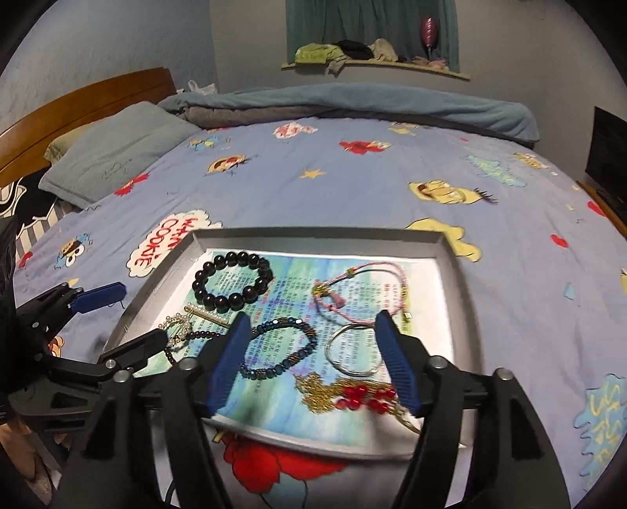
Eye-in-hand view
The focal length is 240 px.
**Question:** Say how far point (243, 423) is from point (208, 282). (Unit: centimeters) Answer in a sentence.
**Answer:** Taking depth into account, point (243, 423) and point (208, 282) are 16.0cm apart.

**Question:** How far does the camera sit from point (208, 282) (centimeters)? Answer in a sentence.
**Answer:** The photo places point (208, 282) at a depth of 24.8cm.

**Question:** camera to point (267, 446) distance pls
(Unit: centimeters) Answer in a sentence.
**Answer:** The distance between the lens and point (267, 446) is 12.1cm.

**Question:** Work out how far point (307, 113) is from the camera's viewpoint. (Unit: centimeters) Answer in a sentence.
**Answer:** From the lens, point (307, 113) is about 86.7cm away.

